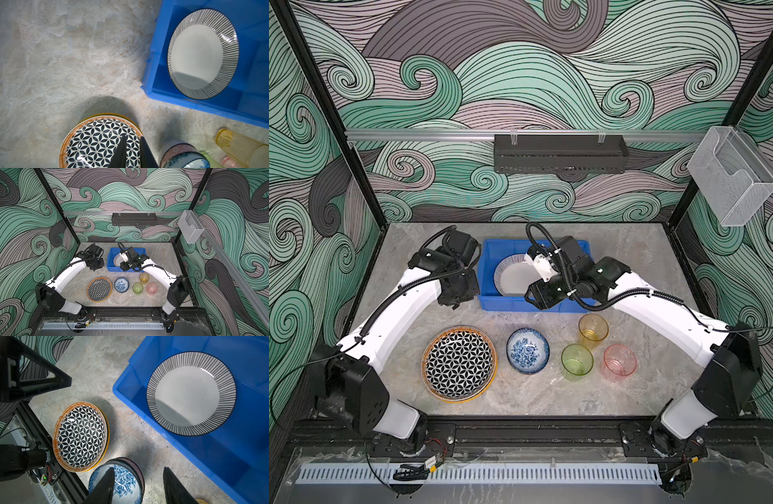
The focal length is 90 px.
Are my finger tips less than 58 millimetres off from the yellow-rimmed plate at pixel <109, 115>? no
